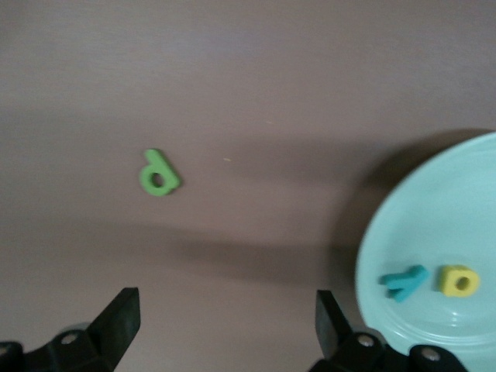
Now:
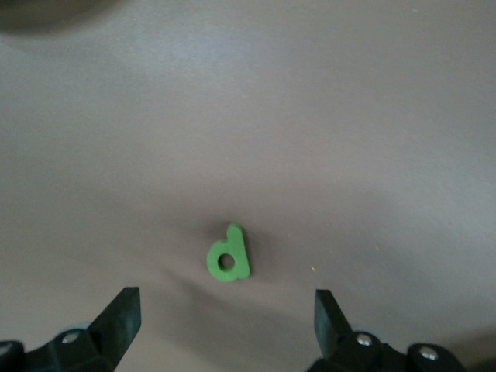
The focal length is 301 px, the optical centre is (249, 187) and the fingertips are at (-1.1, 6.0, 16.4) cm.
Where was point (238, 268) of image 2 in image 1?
[169, 181]
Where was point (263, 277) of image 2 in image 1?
[192, 181]
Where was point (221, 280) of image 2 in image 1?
[159, 195]
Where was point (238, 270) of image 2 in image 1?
[169, 182]
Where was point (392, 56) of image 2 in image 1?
out of view
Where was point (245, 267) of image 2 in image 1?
[174, 179]
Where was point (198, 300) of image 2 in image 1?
[147, 217]
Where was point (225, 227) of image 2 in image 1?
[144, 153]
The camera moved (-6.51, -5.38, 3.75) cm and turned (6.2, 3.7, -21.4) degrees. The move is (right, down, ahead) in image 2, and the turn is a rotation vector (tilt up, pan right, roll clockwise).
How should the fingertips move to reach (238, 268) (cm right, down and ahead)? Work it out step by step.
In image 1: (169, 181)
Lens distortion: small
With the camera's turn undone = (169, 181) rotated by (-6.2, -3.7, 21.4) degrees = (150, 180)
Parallax in x = 150 - 238 = -88 px
Pixels from centre = 150 - 249 = -99 px
Depth = (focal length × move right - pixels from centre × move ahead) / parallax = (301 × (-6.51) - (-99) × 3.75) / (-88) = (-1959.51 - (-371.25)) / (-88) = -1588.26 / (-88) = 18.0 cm
Right of the camera = (x - centre x) × depth / focal length = (238 - 249) × 18.0 / 301 = -0.7 cm
Down from the camera = (y - centre y) × depth / focal length = (268 - 187) × 18.0 / 301 = 4.8 cm
From the fingertips = (right, down, depth) - fingertips = (-0.7, 4.8, 18.0) - (-1.1, 6.0, 16.4) = (0.4, -1.2, 1.6) cm
If I closed now, would that point be between the fingertips? no
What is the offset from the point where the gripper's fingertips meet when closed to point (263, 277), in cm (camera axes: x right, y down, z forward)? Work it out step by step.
In image 1: (192, 181)
Lens distortion: small
With the camera's turn undone = (192, 181) rotated by (-6.2, -3.7, 21.4) degrees = (172, 189)
Parallax in x = 172 - 263 = -91 px
Pixels from centre = 172 - 249 = -77 px
Depth = (focal length × move right - pixels from centre × move ahead) / parallax = (301 × (-6.51) - (-77) × 3.75) / (-91) = (-1959.51 - (-288.75)) / (-91) = -1670.76 / (-91) = 18.4 cm
Right of the camera = (x - centre x) × depth / focal length = (263 - 249) × 18.4 / 301 = 0.9 cm
Down from the camera = (y - centre y) × depth / focal length = (277 - 187) × 18.4 / 301 = 5.5 cm
From the fingertips = (right, down, depth) - fingertips = (0.9, 5.5, 18.4) - (-1.1, 6.0, 16.4) = (2.0, -0.5, 2.0) cm
If I closed now, would that point be between the fingertips? no
